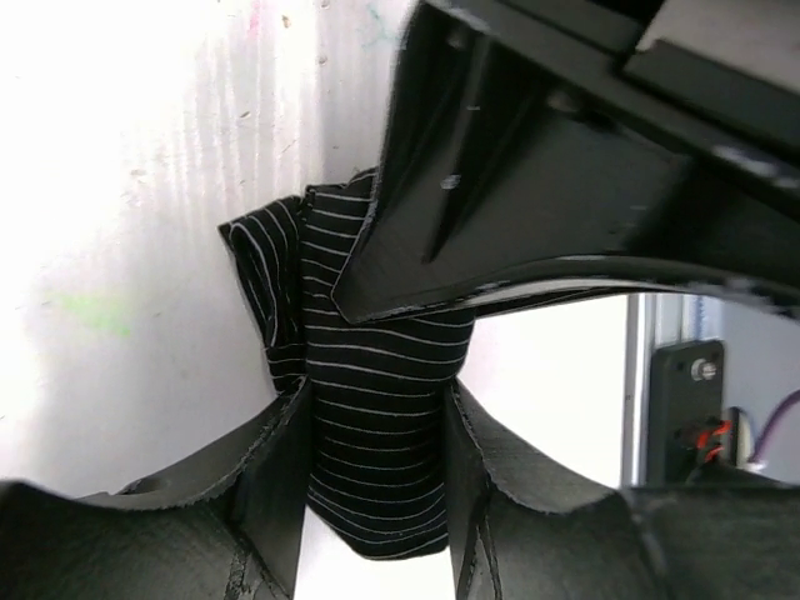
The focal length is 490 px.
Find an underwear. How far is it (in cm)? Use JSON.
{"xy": [381, 378], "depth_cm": 13.0}
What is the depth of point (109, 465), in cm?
13.4
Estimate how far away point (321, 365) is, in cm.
13.4
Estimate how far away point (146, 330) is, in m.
0.137
